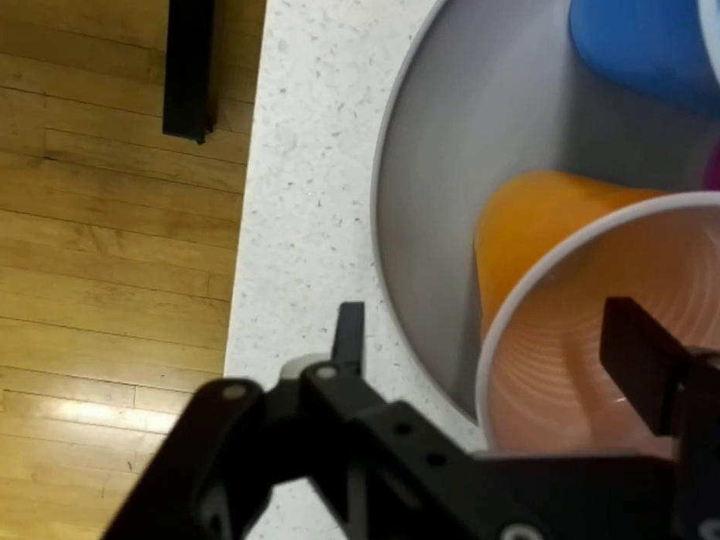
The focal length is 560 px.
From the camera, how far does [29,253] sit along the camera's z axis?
1.139m

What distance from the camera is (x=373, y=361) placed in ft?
0.868

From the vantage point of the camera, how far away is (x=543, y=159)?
9.09 inches

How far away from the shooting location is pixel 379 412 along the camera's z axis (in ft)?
0.326

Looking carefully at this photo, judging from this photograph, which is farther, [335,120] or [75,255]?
[75,255]

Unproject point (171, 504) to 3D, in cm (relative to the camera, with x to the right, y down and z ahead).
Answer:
(-2.8, 3.6, 8.7)

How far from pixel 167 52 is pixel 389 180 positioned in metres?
0.872

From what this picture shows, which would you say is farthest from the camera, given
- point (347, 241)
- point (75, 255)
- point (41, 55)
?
point (75, 255)

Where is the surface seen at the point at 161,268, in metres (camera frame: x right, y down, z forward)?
(-0.397, -0.002, 1.150)

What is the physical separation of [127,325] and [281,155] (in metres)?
1.070

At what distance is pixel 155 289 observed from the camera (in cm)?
116.5

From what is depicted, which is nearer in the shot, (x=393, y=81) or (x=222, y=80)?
(x=393, y=81)

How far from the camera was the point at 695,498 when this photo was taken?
0.075 m

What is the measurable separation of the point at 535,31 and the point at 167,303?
3.534 feet

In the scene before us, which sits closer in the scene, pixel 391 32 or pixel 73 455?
pixel 391 32

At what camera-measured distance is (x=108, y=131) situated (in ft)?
3.472

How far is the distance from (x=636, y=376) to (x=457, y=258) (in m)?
0.111

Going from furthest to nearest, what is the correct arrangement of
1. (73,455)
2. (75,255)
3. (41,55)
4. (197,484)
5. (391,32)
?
(73,455) → (75,255) → (41,55) → (391,32) → (197,484)

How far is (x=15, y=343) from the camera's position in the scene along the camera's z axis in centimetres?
120.5

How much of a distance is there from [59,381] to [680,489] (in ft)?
4.478

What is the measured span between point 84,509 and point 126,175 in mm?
814

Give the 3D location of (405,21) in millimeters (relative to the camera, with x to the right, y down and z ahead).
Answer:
(18, -96, 217)

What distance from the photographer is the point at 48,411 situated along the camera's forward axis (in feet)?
4.137
